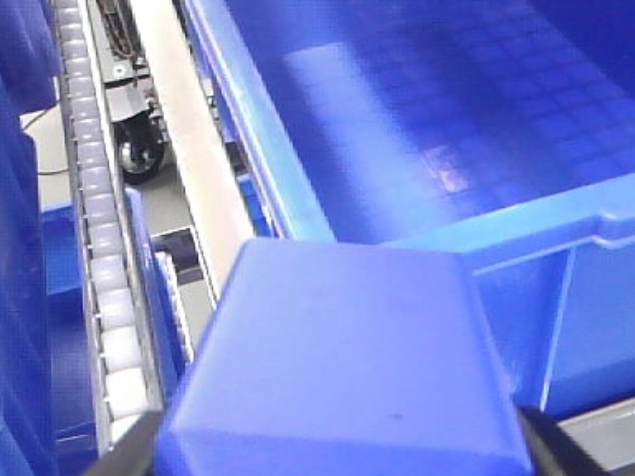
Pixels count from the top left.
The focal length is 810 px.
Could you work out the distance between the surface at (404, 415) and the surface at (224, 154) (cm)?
51.0 centimetres.
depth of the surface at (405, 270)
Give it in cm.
13.5 centimetres.
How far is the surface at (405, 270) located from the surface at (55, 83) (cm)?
67.3 centimetres.
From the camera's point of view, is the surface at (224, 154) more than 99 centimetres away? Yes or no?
No.
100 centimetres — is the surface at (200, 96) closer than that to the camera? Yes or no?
Yes.
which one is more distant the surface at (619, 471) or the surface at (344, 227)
The surface at (344, 227).
